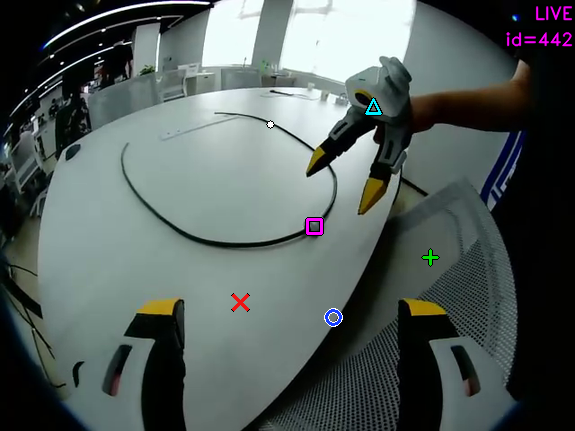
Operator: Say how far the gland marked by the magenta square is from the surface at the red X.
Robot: Roughly 14.4 centimeters.
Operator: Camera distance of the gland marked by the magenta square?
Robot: Roughly 27.1 centimeters.
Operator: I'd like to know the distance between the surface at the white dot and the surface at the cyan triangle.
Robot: Roughly 47.9 centimeters.
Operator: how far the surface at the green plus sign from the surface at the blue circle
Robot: Roughly 17.1 centimeters.
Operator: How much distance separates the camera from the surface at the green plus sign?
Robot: Roughly 22.4 centimeters.
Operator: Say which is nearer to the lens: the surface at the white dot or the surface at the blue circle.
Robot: The surface at the blue circle.
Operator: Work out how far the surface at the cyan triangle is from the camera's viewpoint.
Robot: Roughly 18.8 centimeters.
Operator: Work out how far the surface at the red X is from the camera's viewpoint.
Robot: Roughly 19.2 centimeters.
